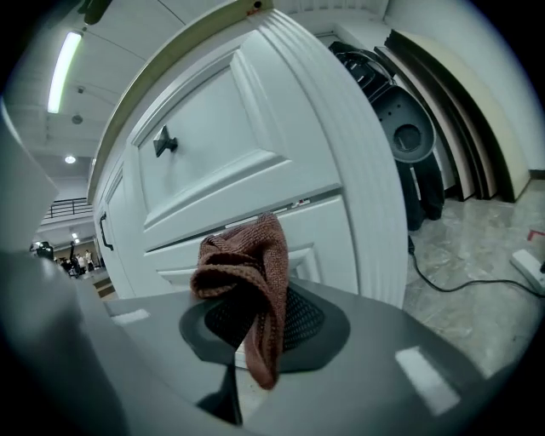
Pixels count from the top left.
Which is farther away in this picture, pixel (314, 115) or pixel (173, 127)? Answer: Pixel (173, 127)
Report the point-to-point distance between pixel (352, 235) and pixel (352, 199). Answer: ~2.9 cm
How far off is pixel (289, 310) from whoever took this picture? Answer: ~7.7 cm
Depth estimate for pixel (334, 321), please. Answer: ~4.3 cm
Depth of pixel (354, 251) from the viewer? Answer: ~9.3 cm
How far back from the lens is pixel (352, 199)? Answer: ~8.8 cm
